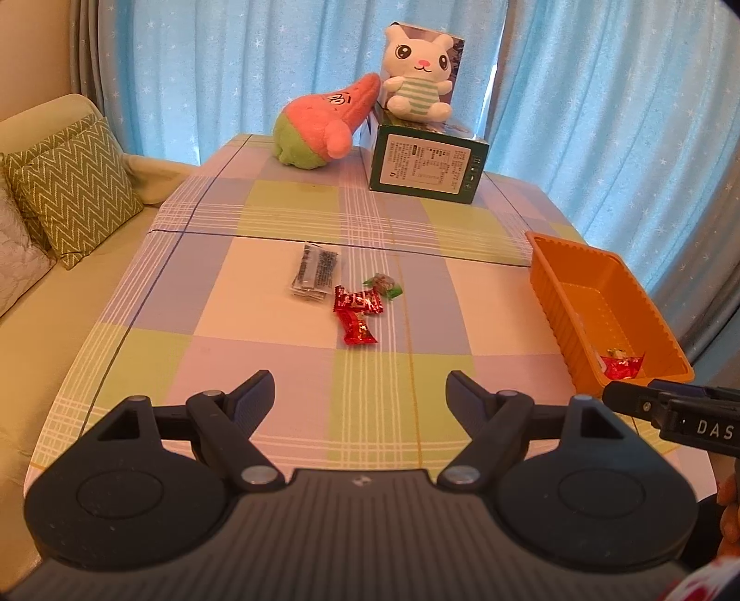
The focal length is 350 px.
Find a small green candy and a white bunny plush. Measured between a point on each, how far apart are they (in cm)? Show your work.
Small green candy: pixel (383, 284), depth ≈ 39.8 cm
White bunny plush: pixel (418, 76), depth ≈ 49.6 cm
Offset in the image plane ≈ 36.2 cm
Depth offset = 49.6 − 39.8 = 9.8 cm
Distance = √(offset in the image plane² + depth offset²) = √(36.2² + 9.8²) = 37.5 cm
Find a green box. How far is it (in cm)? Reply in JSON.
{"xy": [428, 168], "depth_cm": 57.6}
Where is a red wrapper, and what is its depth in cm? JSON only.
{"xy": [622, 364], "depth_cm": 30.6}
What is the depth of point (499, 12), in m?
0.551
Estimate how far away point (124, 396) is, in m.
0.252
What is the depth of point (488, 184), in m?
0.734
